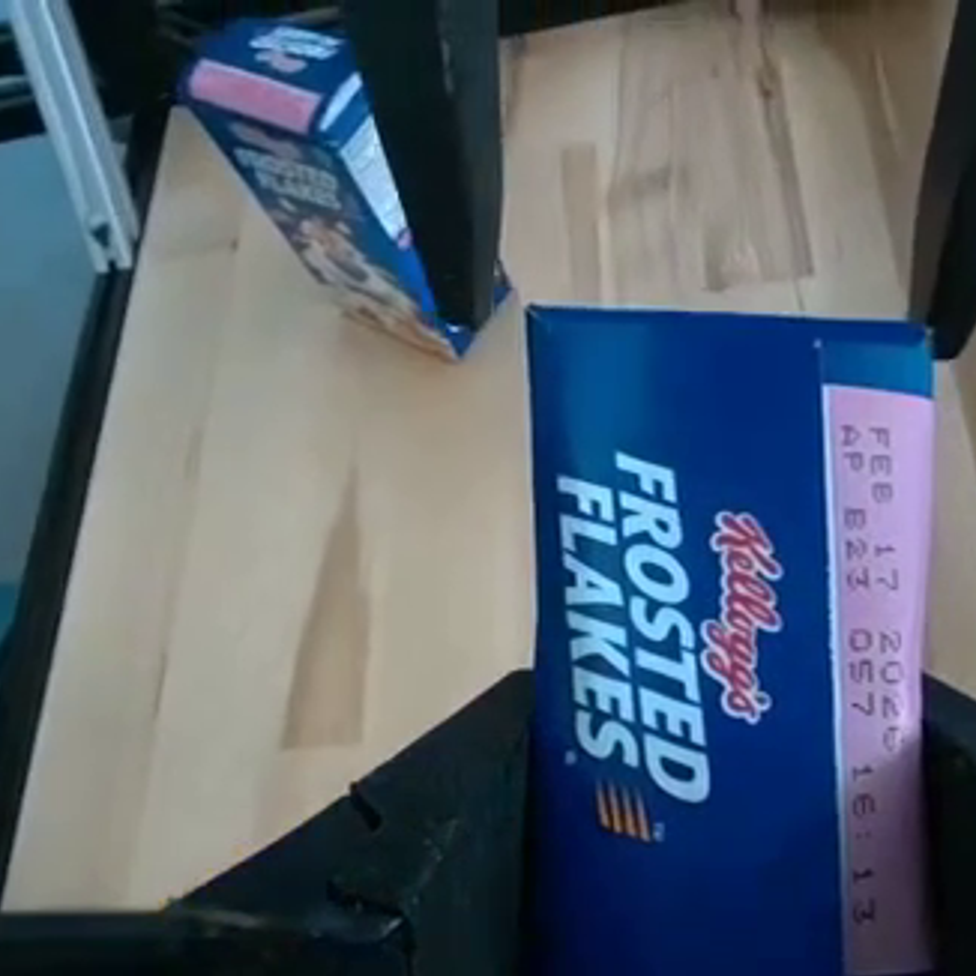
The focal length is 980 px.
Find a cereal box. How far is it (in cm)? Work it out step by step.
Position in the image: (567, 854)
Endpoints: (537, 685), (920, 688)
Span in pixels = sqrt((920 - 537)^2 + (688 - 685)^2) = 383 px
True span ≈ 3.6 cm
Distance from the camera = focal length * true span / span in pixels = 980 * 3.6 / 383 = 9.2 cm
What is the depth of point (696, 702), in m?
0.088
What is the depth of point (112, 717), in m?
0.371
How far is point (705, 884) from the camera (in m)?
0.085
